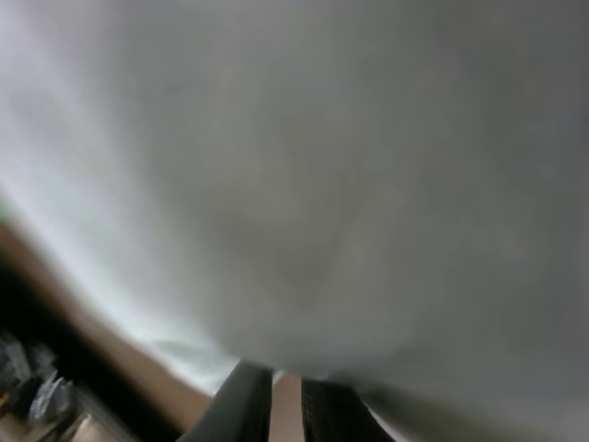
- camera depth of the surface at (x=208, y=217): 12.6 centimetres.
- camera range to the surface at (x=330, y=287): 10.9 centimetres.
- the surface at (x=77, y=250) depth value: 17.9 centimetres.
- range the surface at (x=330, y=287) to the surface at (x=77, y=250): 12.9 centimetres.
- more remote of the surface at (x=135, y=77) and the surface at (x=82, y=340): The surface at (x=82, y=340).
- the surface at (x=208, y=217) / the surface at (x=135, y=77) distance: 4.8 centimetres.
